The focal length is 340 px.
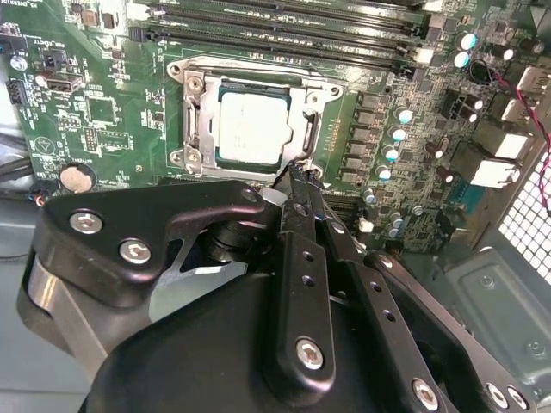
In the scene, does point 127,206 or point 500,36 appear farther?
point 500,36

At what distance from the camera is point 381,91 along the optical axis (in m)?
0.205

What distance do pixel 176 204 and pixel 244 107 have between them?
125 millimetres

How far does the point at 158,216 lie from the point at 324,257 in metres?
0.045

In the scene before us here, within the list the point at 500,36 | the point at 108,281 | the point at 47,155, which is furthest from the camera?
the point at 47,155

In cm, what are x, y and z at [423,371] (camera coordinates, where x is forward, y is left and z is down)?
(6.9, -3.1, 3.4)

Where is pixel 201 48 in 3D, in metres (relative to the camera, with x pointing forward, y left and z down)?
(0.188, 0.040, -0.087)

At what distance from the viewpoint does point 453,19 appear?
0.184 metres

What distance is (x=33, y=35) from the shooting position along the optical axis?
0.184 metres

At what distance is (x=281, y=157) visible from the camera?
21.9cm

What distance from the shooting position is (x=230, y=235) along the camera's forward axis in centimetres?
10.6

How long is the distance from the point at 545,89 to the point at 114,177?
270 mm

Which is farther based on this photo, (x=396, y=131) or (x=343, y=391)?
(x=396, y=131)

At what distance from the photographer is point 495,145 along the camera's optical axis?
0.200 meters

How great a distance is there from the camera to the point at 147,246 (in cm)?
7.2

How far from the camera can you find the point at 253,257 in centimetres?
11.2

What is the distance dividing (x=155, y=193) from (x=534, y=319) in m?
0.196

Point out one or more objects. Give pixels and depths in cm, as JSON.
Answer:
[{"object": "cpu cover", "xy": [201, 120], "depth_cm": 20.5}, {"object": "green board", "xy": [102, 111], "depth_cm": 20.8}]
